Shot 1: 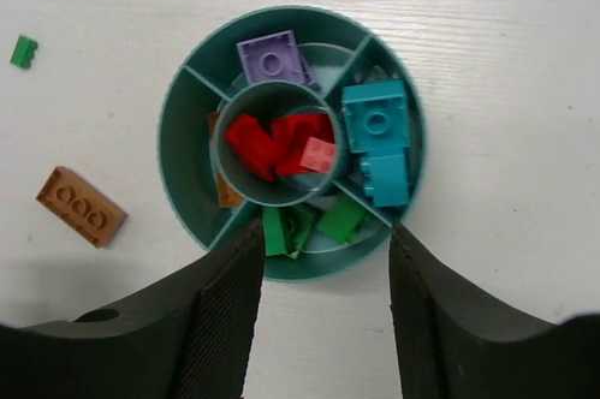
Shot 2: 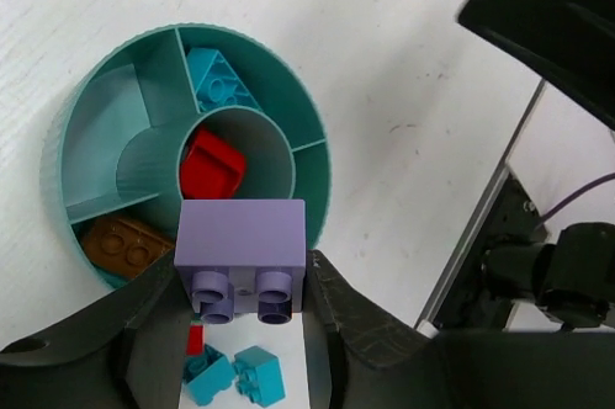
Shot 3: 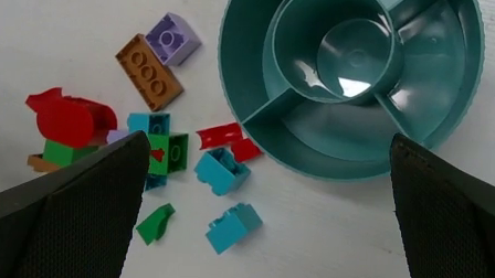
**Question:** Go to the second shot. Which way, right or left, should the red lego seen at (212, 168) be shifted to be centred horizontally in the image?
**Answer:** right

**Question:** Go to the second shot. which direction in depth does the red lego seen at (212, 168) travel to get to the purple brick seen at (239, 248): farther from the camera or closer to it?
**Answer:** closer

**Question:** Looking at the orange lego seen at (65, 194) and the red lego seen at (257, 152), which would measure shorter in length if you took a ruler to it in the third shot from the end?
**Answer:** the red lego

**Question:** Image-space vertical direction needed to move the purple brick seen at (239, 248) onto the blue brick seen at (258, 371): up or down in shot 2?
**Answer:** down

